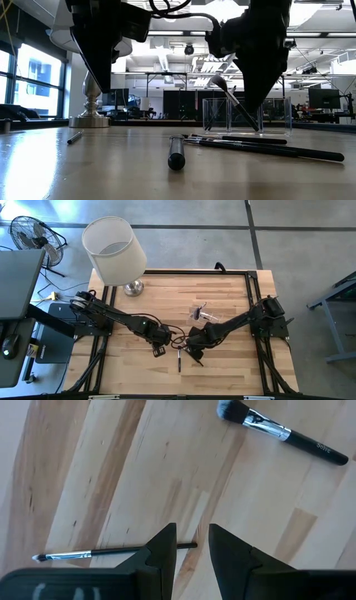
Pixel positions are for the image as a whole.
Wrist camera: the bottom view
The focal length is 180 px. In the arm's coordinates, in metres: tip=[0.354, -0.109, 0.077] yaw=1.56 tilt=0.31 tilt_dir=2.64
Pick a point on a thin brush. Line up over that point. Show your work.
Thin brush: at (114, 551)
Where the gripper would land: (179, 515)
Offset right in the picture ≈ -0.064 m
Offset up in the picture ≈ -0.034 m
Picture right, in the arm's axes = (cos(yaw), sin(yaw)) = (cos(1.56), sin(1.56)) = (0.011, 1.000)
Picture up, in the arm's axes = (-sin(yaw), cos(yaw)) = (-1.000, 0.011)
Move = offset right × picture right + offset up × picture up = -0.064 × (0.011, 1.000) + (-0.034) × (-1.000, 0.011) = (0.033, -0.064) m
Target = tip + move = (0.354, -0.109) + (0.033, -0.064) = (0.387, -0.173) m
Length of the move = √(0.033² + (-0.064)²) = 0.072 m
Already lined up (within 0.02 m)? 0.072 ≥ 0.02, so no
